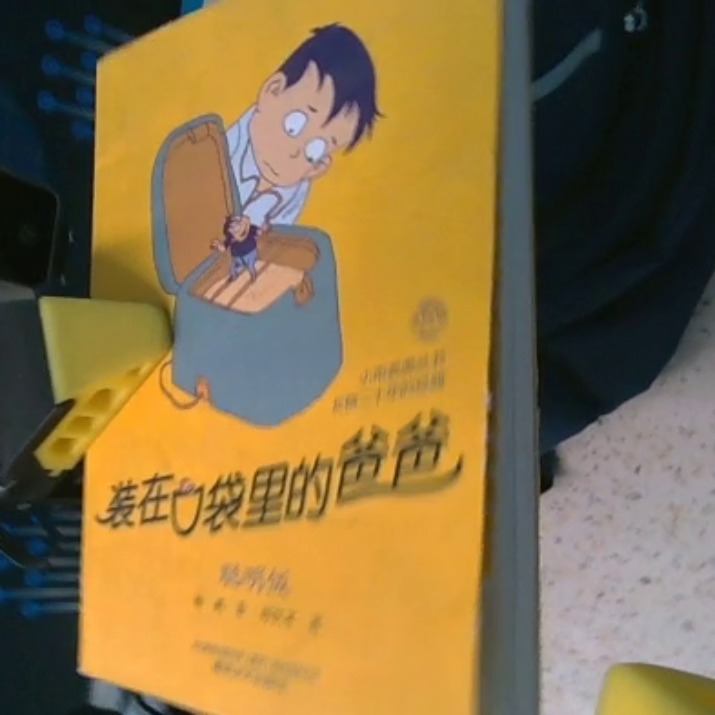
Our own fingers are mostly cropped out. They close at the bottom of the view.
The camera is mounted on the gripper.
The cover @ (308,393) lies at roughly 7.1 inches from the camera.
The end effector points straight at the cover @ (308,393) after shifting 0.3 inches right and 0.1 inches up.
